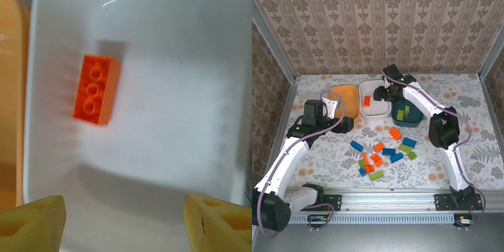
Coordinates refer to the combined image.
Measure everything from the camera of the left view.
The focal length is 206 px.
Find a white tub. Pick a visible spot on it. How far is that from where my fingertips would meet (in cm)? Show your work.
Where the fingertips would meet: at (124, 204), depth ≈ 9.3 cm
White tub: at (188, 105), depth ≈ 18.1 cm
Ahead = object depth − fingertip depth = 18.1 − 9.3 = 8.8 cm
Right of the fingertips ≈ 5.8 cm
Down from the fingertips ≈ -5.4 cm
Distance = √(ahead² + right² + down²) = √(8.8² + 5.8² + (-5.4)²) = 11.8 cm
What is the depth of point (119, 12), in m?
0.20
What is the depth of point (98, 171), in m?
0.22
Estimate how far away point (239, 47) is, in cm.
16.2
